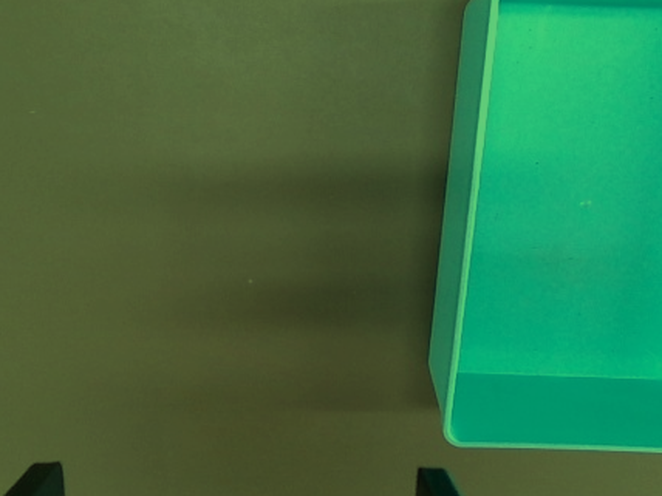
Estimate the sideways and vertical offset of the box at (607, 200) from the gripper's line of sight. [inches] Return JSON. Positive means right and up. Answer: {"right_in": 10.6, "up_in": 3.0}
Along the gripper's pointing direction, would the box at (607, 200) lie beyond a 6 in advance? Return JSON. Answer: {"value": true}
